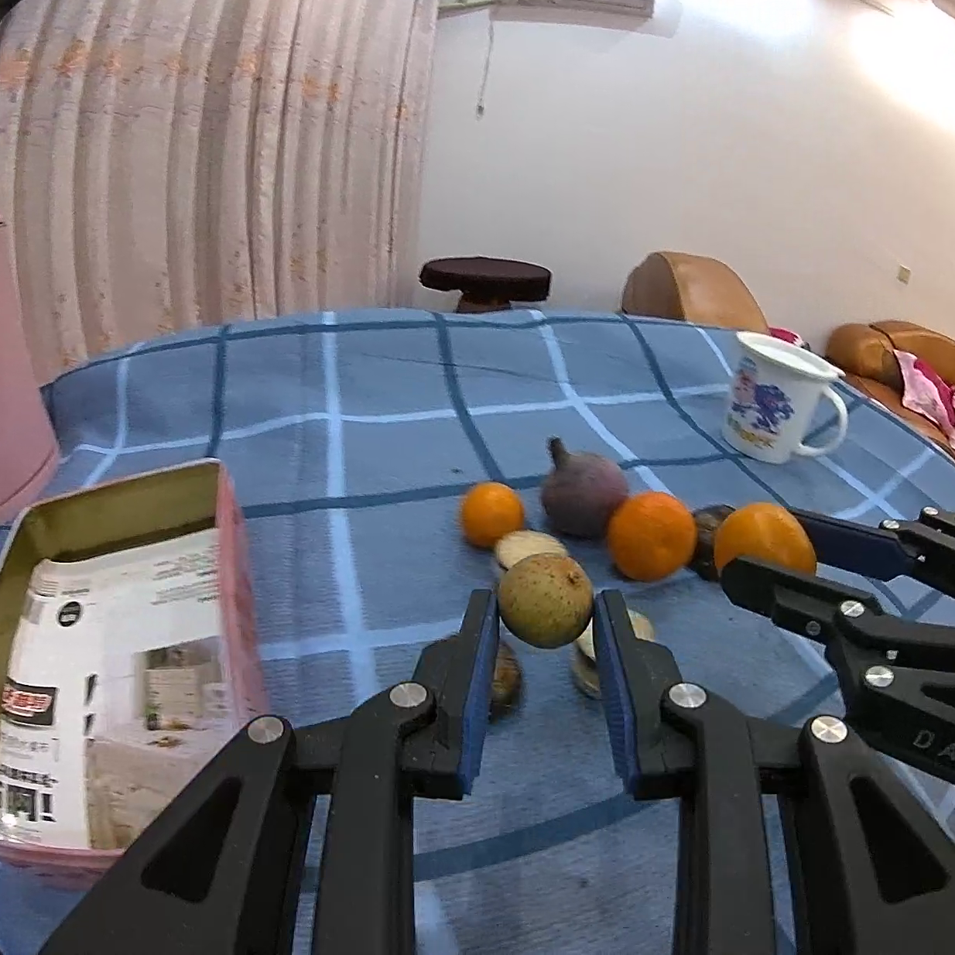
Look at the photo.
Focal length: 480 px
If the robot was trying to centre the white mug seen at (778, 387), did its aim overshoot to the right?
No
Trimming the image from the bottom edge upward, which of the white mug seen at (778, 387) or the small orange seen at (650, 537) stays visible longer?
The white mug
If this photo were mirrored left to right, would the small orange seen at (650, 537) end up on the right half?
No
